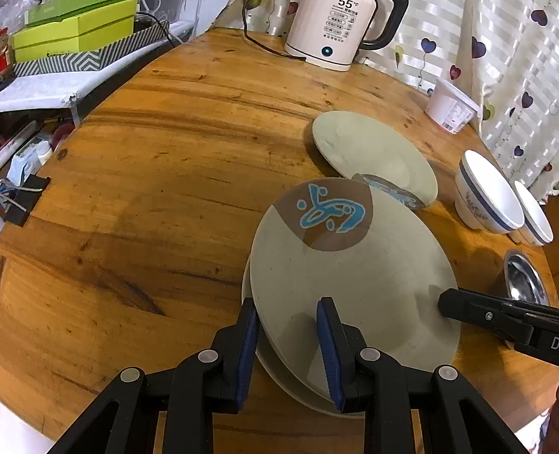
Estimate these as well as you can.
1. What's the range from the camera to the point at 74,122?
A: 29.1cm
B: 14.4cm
A
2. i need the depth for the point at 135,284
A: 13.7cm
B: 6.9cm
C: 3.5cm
A
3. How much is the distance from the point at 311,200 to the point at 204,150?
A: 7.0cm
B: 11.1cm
B
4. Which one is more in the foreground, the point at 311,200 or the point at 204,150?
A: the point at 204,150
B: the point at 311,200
B
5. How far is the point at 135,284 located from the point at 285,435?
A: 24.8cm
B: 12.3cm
B
